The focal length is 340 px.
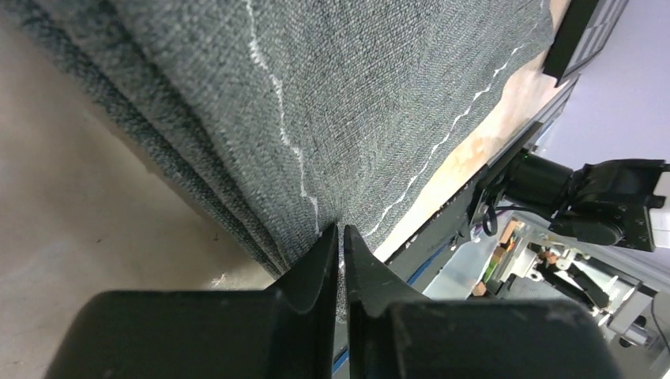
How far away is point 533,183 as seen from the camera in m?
0.383

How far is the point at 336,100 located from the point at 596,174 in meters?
0.367

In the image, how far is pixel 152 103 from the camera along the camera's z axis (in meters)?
0.066

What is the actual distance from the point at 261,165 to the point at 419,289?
53 millimetres

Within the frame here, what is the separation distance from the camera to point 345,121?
0.120 metres

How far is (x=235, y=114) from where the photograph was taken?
0.080 metres

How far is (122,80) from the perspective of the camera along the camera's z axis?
6.1 cm

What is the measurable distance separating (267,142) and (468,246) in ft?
1.376

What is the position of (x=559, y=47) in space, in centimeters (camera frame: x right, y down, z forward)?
(20.3, -13.2, 31.3)

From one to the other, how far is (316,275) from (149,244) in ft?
0.139

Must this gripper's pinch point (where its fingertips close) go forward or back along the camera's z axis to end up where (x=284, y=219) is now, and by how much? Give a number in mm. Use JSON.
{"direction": "back", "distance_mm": 33}

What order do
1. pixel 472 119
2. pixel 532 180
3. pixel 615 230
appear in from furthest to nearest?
1. pixel 532 180
2. pixel 615 230
3. pixel 472 119

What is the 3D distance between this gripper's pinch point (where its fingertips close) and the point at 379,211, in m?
0.032

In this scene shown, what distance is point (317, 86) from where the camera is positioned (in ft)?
0.334

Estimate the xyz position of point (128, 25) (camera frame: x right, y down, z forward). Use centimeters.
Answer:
(-3.5, -2.7, 5.6)

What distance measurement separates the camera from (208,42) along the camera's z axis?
6.7 centimetres

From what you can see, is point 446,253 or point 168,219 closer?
point 168,219

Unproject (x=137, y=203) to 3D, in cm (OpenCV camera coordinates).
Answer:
(-4.6, 0.3, 7.7)

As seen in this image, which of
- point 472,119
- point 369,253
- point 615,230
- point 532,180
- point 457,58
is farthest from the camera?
point 532,180

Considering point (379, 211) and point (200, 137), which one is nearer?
point (200, 137)

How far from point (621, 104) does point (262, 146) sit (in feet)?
2.280

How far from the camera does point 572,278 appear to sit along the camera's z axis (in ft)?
3.862

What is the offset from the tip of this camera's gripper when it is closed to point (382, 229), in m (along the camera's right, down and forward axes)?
(0.022, 0.002, 0.037)

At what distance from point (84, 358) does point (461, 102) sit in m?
0.193

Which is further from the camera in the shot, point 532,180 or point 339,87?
point 532,180

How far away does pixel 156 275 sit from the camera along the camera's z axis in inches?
3.55

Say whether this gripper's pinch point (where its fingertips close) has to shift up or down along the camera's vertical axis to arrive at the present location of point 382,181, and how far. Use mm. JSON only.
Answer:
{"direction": "up", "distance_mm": 23}
